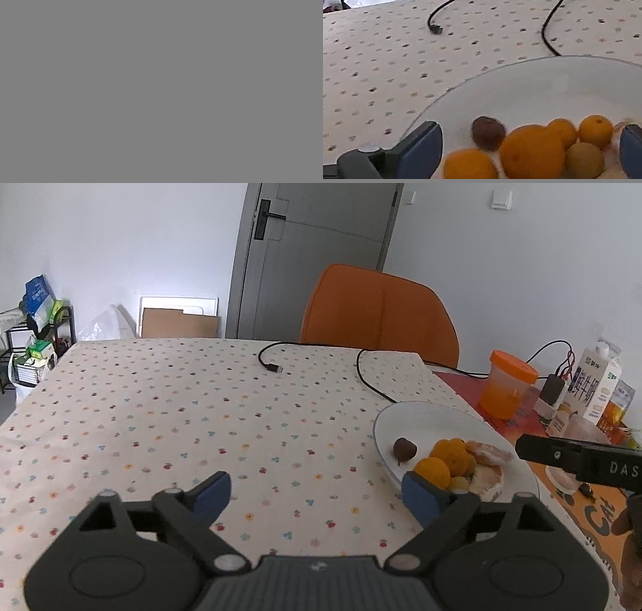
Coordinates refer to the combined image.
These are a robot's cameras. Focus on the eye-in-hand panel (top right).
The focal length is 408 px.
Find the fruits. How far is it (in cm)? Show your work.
Position in the image: (534, 156)
Edge pixels: (502, 166), (564, 146)
Size in pixels = sqrt((564 - 502)**2 + (166 - 146)**2) = 65 px
Actual size ~ 4.0 cm
Depth = focal length * actual size / size in pixels = 408 * 4.0 / 65 = 25.1 cm
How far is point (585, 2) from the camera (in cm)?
49.7
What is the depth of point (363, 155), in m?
0.089
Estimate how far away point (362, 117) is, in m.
0.356
